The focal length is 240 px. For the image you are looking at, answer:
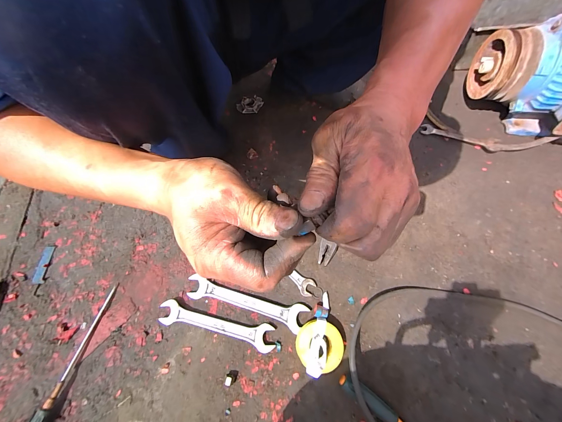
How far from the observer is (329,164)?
0.500 ft

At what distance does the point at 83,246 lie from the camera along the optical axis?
46.6 centimetres

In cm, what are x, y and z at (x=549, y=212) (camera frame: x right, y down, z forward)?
(51.2, 0.2, 45.5)

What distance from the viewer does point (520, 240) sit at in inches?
17.06

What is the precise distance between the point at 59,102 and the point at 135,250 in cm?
39.8

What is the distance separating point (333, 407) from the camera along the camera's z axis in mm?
358

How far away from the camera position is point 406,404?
1.182ft

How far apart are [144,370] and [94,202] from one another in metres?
0.343

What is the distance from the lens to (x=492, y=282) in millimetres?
414

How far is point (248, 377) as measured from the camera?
376mm

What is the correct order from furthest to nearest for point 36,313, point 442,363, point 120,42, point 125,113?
1. point 36,313
2. point 442,363
3. point 125,113
4. point 120,42

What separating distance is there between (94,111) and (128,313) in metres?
0.405

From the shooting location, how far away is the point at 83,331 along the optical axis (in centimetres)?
40.9

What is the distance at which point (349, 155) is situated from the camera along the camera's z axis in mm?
145

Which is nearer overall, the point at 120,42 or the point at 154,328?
the point at 120,42

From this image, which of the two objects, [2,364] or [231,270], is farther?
[2,364]

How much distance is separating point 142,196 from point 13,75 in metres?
0.091

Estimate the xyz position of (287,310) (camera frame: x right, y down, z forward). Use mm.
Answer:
(11, 167, 403)

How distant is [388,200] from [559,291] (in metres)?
0.495

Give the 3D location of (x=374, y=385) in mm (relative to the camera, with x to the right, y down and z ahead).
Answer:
(144, 268, 369)

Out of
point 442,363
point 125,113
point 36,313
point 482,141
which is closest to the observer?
point 125,113

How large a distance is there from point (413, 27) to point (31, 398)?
691 mm

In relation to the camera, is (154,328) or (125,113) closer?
(125,113)
